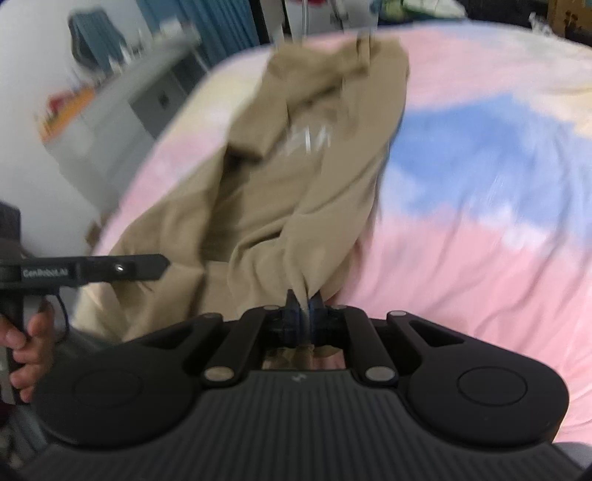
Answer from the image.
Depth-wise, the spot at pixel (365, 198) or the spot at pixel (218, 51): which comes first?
The spot at pixel (365, 198)
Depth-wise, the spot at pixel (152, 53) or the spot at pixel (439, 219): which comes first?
The spot at pixel (439, 219)
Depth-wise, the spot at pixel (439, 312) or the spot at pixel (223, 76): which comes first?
The spot at pixel (439, 312)
